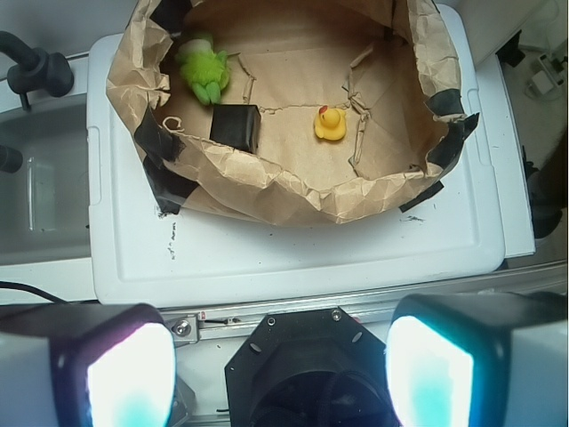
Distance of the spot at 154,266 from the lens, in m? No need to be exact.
0.30
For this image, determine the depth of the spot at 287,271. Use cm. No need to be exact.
29
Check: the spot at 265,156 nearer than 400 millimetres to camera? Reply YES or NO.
YES
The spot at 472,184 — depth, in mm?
297
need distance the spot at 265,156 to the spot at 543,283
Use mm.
330
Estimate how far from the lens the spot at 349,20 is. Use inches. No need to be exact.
11
